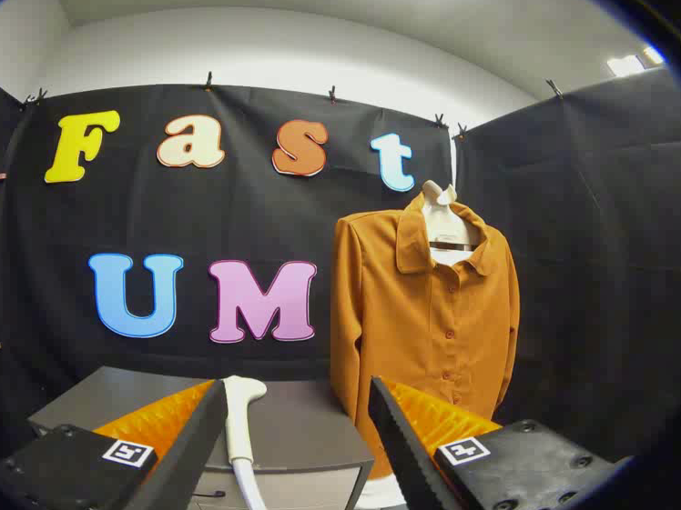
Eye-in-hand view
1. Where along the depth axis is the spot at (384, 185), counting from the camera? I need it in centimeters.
120.7 centimeters
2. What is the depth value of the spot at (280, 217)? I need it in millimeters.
1012 millimeters
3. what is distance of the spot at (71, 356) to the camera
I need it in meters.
0.664 meters
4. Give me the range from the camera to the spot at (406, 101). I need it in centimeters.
131.8 centimeters
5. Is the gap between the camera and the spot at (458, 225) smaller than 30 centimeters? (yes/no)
no
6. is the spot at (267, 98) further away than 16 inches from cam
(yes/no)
yes
